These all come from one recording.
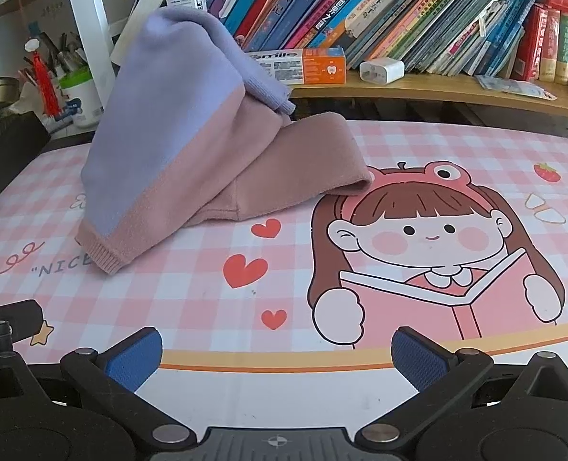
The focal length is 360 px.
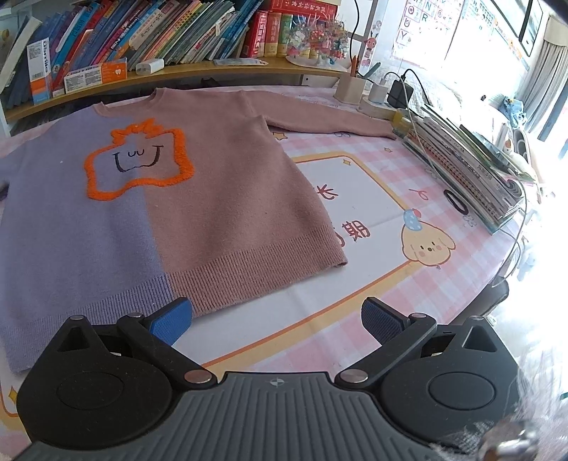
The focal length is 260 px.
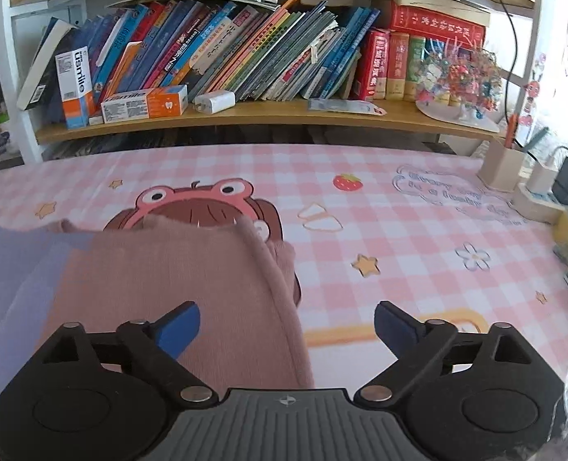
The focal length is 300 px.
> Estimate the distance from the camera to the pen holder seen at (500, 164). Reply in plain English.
About 35.7 cm from the camera.
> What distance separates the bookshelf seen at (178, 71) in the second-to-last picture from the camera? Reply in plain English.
46.2 cm, roughly.
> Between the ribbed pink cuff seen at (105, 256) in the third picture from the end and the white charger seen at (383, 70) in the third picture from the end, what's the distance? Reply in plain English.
About 38.7 cm apart.
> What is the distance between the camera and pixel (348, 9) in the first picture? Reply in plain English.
I'd say 41.7 cm.
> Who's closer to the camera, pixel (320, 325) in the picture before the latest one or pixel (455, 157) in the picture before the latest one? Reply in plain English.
Pixel (320, 325) in the picture before the latest one is nearer the lens.
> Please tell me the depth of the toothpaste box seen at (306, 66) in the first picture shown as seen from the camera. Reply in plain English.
I'd say 43.0 cm.
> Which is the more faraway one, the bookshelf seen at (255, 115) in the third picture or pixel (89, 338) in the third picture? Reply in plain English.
That's the bookshelf seen at (255, 115) in the third picture.
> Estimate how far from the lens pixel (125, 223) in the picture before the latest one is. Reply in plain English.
Approximately 21.7 cm.
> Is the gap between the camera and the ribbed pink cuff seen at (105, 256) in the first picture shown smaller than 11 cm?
no
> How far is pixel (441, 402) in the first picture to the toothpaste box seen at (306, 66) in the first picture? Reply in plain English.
It comes to 44.4 cm.
